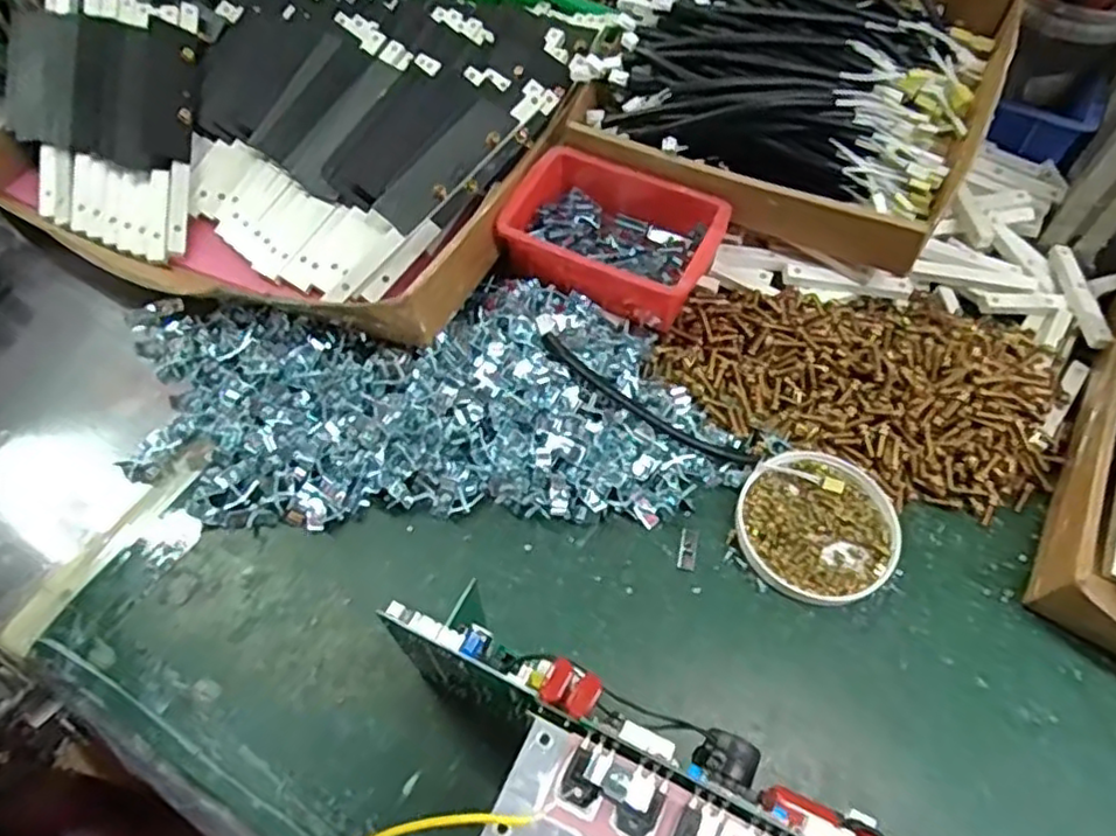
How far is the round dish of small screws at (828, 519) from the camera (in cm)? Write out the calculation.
Opposite edges: (734, 528), (901, 528)
Actual size ≈ 10.5 cm
Size in pixels = 901 - 734 = 167 px
Focal length ≈ 740 px
Distance = focal length · actual size / size in pixels = 740 · 10.5 / 167 = 46.5 cm
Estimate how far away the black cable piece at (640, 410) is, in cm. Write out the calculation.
Opposite edges: (541, 337), (753, 464)
Actual size ≈ 16.5 cm
Size in pixels = √((753 - 541)² + (464 - 337)²) = 247 px
Distance = focal length · actual size / size in pixels = 740 · 16.5 / 247 = 49.4 cm
